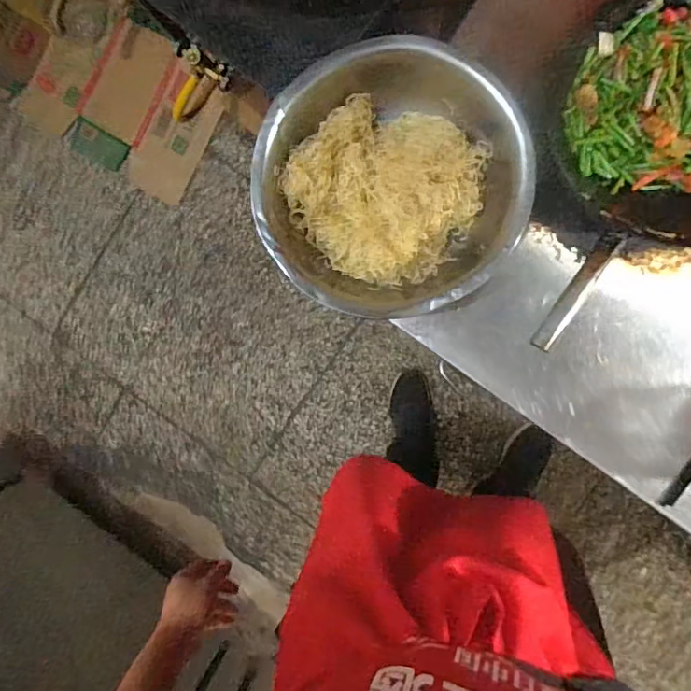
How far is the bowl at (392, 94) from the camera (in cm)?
65.5
